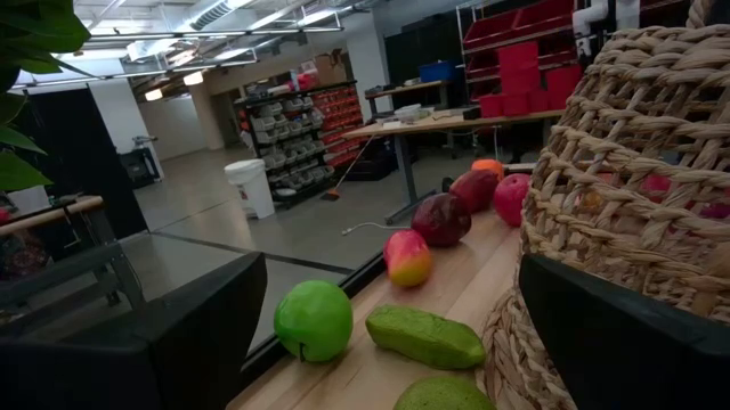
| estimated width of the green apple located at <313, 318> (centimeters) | 7.8 |
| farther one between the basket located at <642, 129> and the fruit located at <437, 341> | fruit |
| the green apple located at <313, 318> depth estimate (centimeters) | 35.9 |
